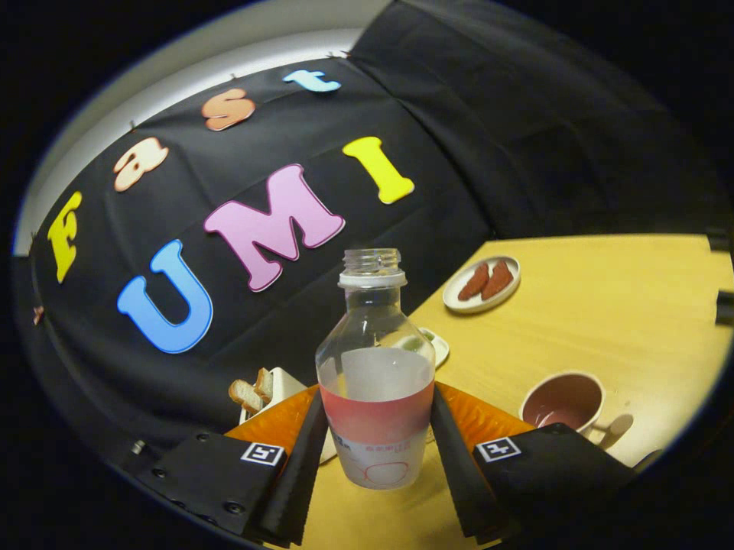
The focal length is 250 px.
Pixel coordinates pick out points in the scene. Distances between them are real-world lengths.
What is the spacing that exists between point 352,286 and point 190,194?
757 millimetres

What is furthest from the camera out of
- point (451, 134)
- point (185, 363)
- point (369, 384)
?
point (451, 134)

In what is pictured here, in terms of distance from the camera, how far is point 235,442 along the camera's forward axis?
6.4 cm

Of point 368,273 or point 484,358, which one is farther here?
point 484,358

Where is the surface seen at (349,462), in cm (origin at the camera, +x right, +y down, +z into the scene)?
(-1.3, 13.0, 11.0)

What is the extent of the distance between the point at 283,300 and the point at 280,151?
0.540 meters

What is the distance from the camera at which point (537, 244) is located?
0.599 meters

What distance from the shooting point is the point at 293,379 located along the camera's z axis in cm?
43.8

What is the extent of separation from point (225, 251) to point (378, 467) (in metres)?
0.670

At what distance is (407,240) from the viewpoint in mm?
817

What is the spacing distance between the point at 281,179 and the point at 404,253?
1.548ft

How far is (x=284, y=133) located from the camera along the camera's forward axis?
0.693 m

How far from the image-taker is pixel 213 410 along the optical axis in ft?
1.743

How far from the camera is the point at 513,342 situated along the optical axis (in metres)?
0.373

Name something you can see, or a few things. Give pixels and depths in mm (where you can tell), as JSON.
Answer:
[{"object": "yellow wooden worktop", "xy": [619, 305]}, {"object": "pink cup", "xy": [563, 401]}, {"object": "toast holder", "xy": [271, 389], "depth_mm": 374}]

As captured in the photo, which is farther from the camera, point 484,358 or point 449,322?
point 449,322

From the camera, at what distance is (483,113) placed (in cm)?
69.6

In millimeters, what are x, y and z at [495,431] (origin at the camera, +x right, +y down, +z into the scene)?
(53, 76, 75)
